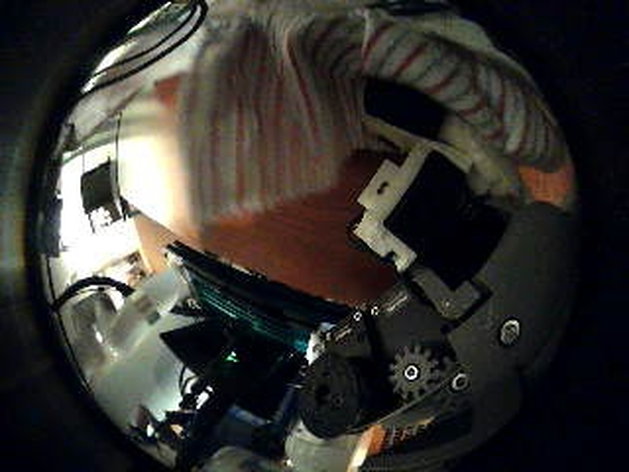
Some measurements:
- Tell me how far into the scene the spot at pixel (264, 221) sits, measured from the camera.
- 9.6 cm.
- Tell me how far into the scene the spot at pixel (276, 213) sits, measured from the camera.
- 9.0 cm.
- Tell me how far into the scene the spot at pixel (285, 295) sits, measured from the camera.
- 23.9 cm.
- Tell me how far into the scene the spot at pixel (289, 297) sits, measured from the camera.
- 23.5 cm.
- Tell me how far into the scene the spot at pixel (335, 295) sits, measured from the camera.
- 10.1 cm.
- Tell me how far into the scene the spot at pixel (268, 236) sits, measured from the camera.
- 9.9 cm.
